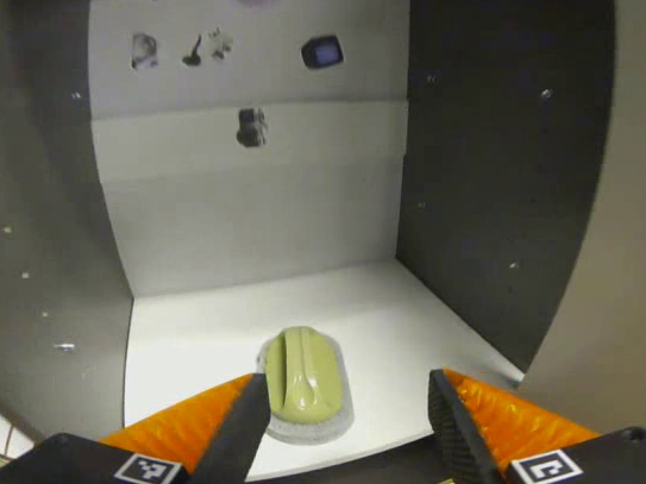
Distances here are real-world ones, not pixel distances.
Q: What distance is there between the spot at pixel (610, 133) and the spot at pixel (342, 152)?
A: 32cm
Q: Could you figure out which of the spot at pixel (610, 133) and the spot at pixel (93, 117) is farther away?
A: the spot at pixel (93, 117)
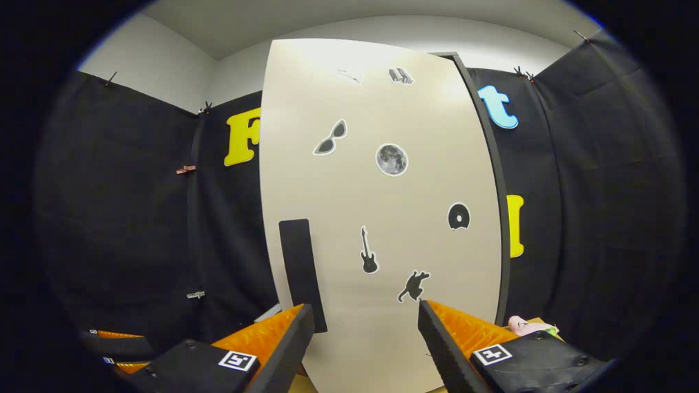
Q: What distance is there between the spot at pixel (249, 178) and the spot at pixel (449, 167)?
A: 70cm
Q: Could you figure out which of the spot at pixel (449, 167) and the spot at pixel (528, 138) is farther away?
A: the spot at pixel (528, 138)
